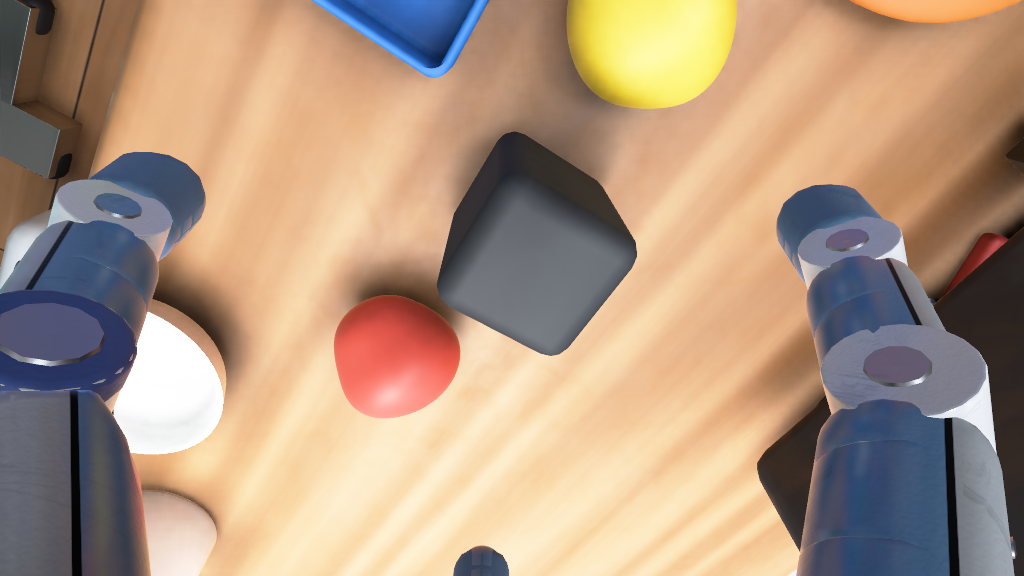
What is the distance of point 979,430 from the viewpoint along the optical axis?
2.37 inches

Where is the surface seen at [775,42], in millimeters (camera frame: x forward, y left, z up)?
(253, -128, 120)

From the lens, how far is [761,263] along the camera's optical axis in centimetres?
30.8

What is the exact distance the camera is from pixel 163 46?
0.25 m

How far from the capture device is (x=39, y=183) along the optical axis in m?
1.04

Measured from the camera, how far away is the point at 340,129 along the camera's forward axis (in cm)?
26.8

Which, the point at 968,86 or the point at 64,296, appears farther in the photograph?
the point at 968,86

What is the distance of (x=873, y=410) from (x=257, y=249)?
0.30 metres

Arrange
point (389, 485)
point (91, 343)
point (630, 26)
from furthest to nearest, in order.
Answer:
point (389, 485), point (630, 26), point (91, 343)

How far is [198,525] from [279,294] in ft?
0.68

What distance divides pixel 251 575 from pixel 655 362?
0.38 metres

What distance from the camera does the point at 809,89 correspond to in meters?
0.26

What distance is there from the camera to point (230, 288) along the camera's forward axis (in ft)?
1.01

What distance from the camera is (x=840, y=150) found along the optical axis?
278 millimetres

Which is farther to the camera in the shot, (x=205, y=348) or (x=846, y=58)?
(x=205, y=348)

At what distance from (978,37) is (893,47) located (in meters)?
0.04

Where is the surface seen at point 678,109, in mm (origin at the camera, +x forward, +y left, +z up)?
(266, -85, 92)

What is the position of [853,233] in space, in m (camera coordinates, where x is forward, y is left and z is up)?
(0.094, -0.062, 0.010)

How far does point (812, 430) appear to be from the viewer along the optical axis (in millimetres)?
284

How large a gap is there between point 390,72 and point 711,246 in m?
0.20

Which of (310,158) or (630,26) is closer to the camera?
(630,26)

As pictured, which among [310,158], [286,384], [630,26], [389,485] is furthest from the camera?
[389,485]

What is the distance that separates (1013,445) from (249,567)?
499mm
